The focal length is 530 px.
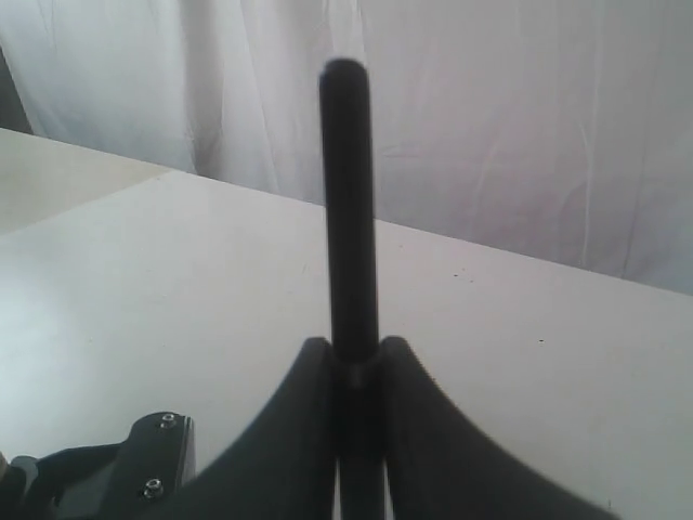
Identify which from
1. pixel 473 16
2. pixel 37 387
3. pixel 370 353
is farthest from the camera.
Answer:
pixel 473 16

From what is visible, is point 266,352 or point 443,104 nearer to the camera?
point 266,352

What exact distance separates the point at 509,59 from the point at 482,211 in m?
0.212

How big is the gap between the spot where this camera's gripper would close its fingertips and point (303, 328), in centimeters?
43.0

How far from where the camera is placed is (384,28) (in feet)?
2.508

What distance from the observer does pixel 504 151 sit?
70.9cm

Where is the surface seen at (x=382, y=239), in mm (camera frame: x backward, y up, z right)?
(-709, -3, 50)

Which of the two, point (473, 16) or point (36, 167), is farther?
point (36, 167)

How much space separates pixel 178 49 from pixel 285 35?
1.170 ft

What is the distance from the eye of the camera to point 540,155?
0.675 m

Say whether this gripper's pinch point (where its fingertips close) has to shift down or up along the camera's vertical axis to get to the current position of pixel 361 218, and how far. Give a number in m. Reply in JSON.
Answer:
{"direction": "up", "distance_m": 0.037}

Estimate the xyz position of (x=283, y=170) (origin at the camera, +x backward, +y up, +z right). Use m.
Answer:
(-1.050, 0.132, -0.123)

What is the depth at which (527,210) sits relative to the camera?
2.354ft

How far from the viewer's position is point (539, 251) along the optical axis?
72.8cm

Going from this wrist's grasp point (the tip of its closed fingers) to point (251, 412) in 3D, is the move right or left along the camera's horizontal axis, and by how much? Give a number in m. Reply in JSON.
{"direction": "left", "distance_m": 0.079}

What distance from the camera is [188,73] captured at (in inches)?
45.29

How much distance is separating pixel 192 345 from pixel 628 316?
16.77 inches

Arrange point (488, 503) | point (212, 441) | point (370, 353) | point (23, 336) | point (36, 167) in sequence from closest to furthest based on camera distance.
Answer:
point (488, 503), point (370, 353), point (212, 441), point (23, 336), point (36, 167)

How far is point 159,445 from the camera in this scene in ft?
0.785

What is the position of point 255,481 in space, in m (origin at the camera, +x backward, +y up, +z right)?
(-0.069, -0.031, -0.012)

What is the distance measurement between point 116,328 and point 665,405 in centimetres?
51.9

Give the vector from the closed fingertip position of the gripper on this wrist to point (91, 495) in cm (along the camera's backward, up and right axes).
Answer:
(-9.5, -6.9, -10.3)

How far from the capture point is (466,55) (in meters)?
0.694

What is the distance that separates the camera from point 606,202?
0.640 metres

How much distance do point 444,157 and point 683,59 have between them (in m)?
0.317

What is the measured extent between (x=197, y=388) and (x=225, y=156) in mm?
774
